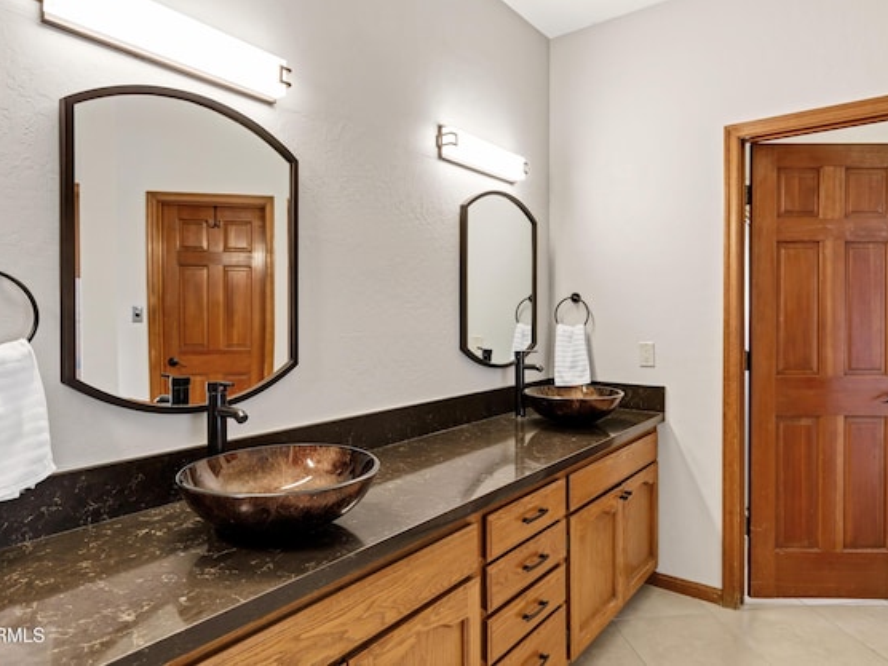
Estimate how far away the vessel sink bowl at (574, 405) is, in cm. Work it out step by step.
Opposite edges: (523, 398), (623, 398)
Physical size ≈ 39.8 cm
Apparent size = 623 − 523 = 100 px
Focal length ≈ 600 px
Distance = focal length × physical size ÷ apparent size = 600 × 39.8 ÷ 100 = 238.8 cm
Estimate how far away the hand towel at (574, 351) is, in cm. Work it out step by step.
Opposite edges: (571, 324), (573, 386)
Physical size ≈ 30.8 cm
Apparent size = √((573 − 571)² + (386 − 324)²) = 62 px
Distance = focal length × physical size ÷ apparent size = 600 × 30.8 ÷ 62 = 298.1 cm
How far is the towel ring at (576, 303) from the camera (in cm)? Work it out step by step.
Opposite edges: (552, 313), (592, 313)
Physical size ≈ 20.2 cm
Apparent size = 592 − 552 = 40 px
Distance = focal length × physical size ÷ apparent size = 600 × 20.2 ÷ 40 = 303.0 cm
